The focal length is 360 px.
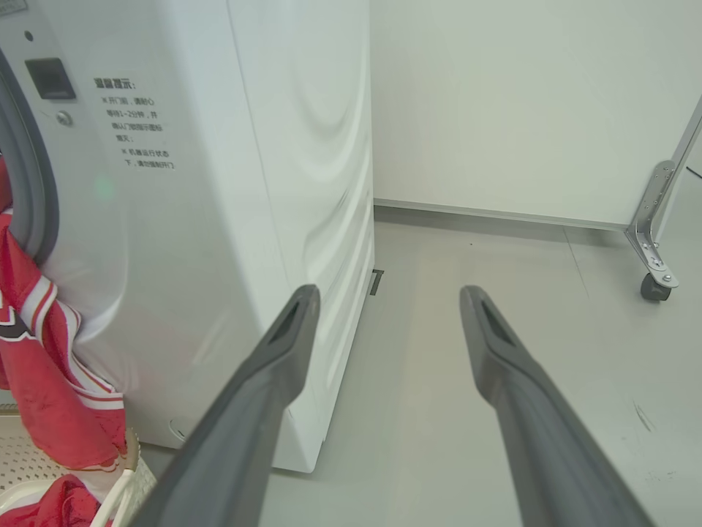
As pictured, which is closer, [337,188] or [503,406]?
[503,406]

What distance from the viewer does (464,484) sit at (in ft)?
1.439

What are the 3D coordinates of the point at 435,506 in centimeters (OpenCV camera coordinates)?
(10.3, 30.4, 41.8)

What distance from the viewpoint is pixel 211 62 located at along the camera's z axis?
0.193 metres

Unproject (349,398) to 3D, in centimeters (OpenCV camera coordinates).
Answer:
(-0.6, 21.3, 55.3)

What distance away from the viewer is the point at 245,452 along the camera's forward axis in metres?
0.060

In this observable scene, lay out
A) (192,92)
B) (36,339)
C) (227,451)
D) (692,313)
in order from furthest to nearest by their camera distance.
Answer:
(692,313) > (36,339) > (192,92) > (227,451)

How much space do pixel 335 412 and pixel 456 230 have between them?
593 millimetres

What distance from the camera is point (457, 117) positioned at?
73.9 centimetres

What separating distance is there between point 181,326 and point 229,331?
0.040 meters

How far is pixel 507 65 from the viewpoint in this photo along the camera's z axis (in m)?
0.668

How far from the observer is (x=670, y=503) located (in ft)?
1.292

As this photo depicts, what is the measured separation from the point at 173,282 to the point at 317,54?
0.245m

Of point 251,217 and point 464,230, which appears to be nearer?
point 251,217

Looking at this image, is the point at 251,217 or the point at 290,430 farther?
the point at 290,430

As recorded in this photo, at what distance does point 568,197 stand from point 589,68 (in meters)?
0.253

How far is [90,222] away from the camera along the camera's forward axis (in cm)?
27.0

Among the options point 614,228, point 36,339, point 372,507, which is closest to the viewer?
point 36,339

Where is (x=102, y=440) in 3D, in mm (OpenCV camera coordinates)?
(-234, 166, 330)

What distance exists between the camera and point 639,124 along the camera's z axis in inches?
26.14

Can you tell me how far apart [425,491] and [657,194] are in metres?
0.765

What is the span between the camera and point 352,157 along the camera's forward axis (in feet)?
1.708

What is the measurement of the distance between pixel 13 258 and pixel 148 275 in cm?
12.6
